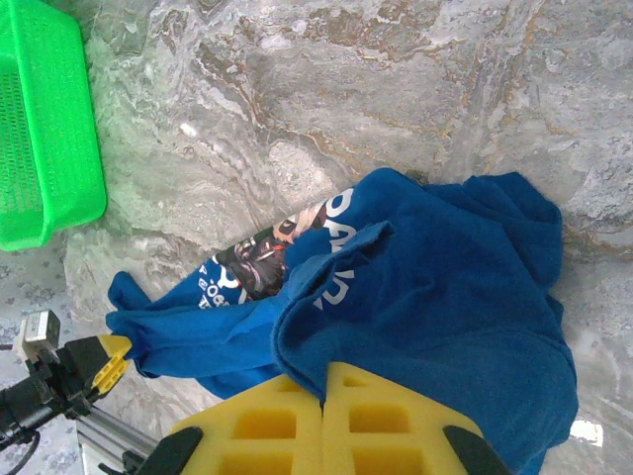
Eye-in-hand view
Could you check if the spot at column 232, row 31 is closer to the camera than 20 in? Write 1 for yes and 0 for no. 1
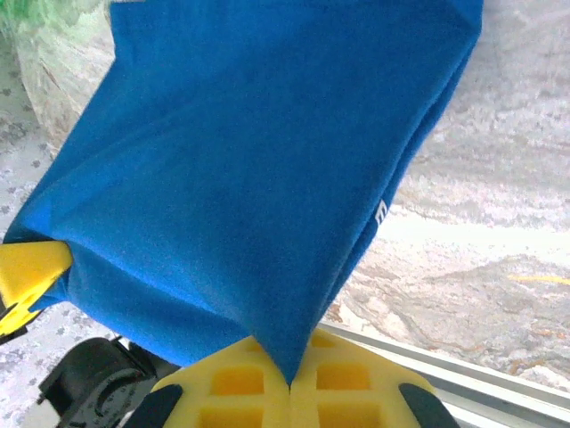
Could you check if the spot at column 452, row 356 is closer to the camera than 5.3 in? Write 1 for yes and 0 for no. 0
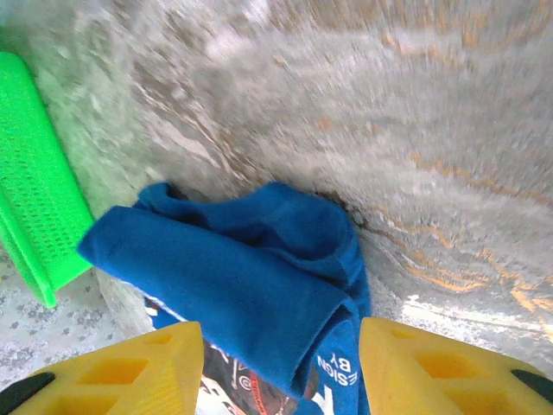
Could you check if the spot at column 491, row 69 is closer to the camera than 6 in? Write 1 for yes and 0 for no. 1
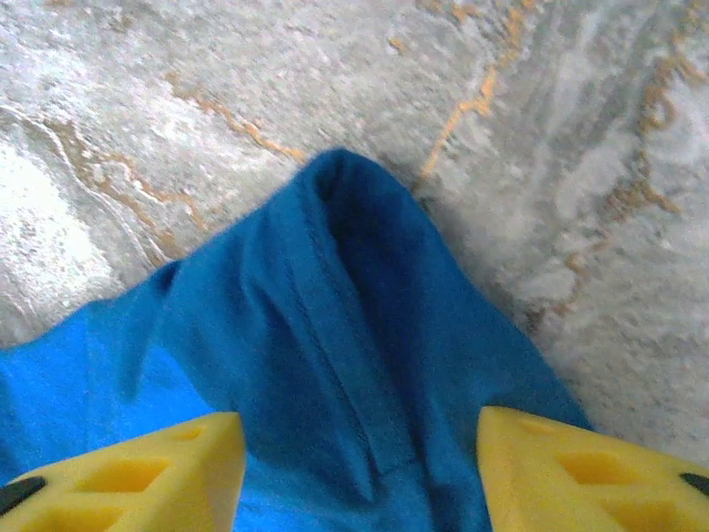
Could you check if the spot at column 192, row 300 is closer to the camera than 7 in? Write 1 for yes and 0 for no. 1
